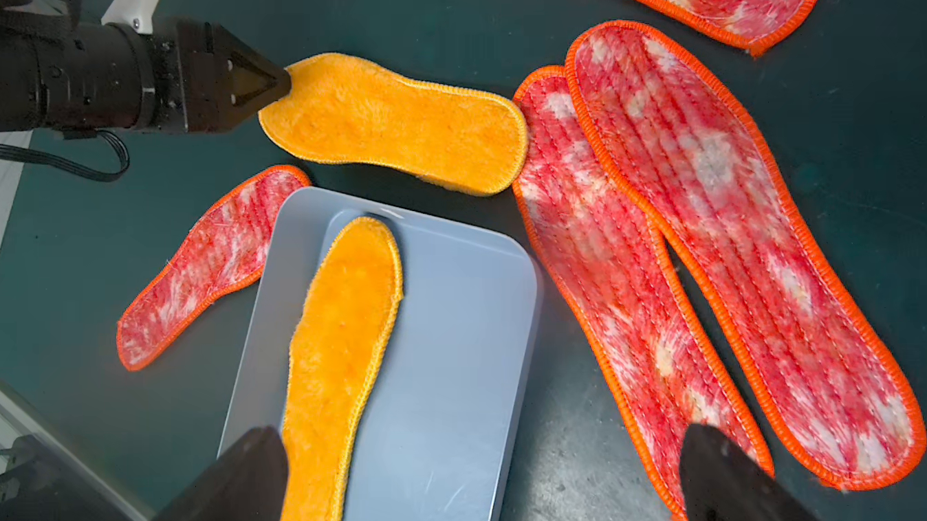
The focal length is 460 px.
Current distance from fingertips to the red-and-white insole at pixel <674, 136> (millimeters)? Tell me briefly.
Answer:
The red-and-white insole at pixel <674, 136> sits 208 mm from the gripper's fingertips.
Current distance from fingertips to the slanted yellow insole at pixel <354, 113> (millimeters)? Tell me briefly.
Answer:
The slanted yellow insole at pixel <354, 113> sits 277 mm from the gripper's fingertips.
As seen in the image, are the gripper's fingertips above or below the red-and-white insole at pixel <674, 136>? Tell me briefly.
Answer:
In the image, the gripper's fingertips are below the red-and-white insole at pixel <674, 136>.
